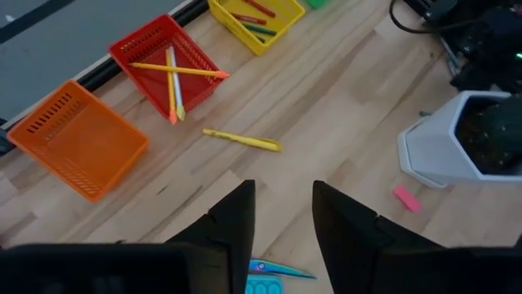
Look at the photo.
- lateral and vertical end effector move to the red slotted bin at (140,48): Left by 0.216 meters, then up by 0.064 meters.
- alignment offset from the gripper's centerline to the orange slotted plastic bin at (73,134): Left by 0.311 meters, then down by 0.064 meters.
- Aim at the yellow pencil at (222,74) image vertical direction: Up.
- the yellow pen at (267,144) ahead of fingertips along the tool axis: 0.331 meters.
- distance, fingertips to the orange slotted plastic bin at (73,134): 0.436 meters.
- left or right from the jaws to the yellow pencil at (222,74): Left.
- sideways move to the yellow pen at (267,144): Left by 0.004 meters.
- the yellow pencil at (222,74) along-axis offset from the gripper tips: 0.323 meters.
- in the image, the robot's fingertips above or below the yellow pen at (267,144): Below.
